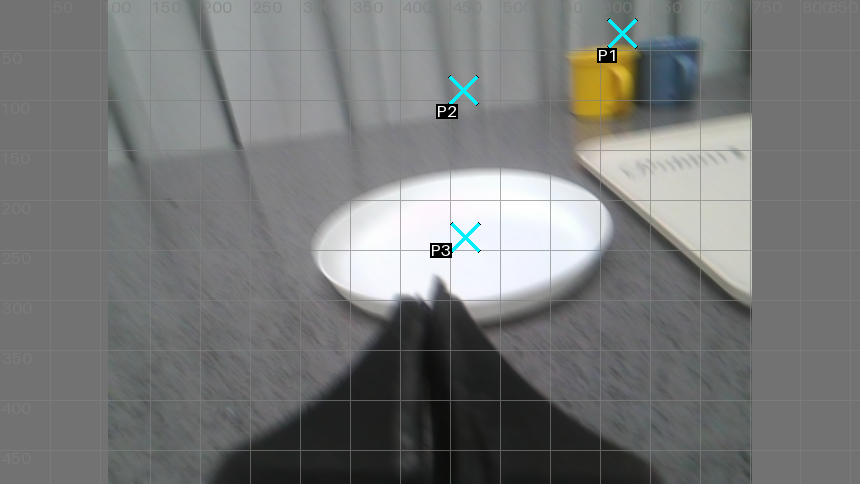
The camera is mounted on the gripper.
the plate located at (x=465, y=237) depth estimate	34.7 centimeters.
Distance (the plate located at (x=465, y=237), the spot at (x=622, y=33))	50.9 centimeters.
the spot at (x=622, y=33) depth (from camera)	69.9 centimeters.
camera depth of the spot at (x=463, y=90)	71.1 centimeters.
